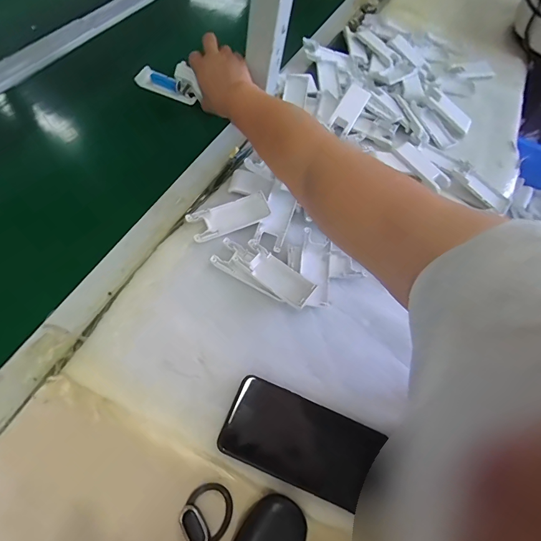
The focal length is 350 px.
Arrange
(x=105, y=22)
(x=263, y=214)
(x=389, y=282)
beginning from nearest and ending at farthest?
1. (x=389, y=282)
2. (x=263, y=214)
3. (x=105, y=22)

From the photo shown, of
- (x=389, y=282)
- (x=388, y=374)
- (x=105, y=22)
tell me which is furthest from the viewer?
(x=105, y=22)

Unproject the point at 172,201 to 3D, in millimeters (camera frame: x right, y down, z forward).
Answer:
(-131, -92, 464)

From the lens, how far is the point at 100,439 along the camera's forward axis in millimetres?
330

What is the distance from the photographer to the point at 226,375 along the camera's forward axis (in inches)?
14.51

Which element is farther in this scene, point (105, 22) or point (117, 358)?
point (105, 22)

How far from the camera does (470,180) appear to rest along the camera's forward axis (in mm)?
541

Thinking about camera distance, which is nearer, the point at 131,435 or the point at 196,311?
the point at 131,435

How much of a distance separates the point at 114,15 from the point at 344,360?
2.336ft

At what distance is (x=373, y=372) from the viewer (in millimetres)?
398

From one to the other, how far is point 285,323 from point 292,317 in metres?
0.012

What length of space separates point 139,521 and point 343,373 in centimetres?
24.1

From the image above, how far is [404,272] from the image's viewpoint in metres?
0.296

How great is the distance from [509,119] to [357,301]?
22.93 inches

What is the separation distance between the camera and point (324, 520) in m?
0.324

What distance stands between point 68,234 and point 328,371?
0.454 metres

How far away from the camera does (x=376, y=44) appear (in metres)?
0.682

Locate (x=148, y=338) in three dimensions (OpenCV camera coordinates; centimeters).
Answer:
(-13.2, 7.3, 37.2)

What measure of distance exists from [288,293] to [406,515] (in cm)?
23.2

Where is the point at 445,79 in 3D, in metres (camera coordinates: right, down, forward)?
(0.343, -0.373, 0.676)

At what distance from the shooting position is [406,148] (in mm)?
557

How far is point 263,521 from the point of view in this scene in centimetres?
30.9

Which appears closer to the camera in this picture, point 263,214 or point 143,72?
point 263,214
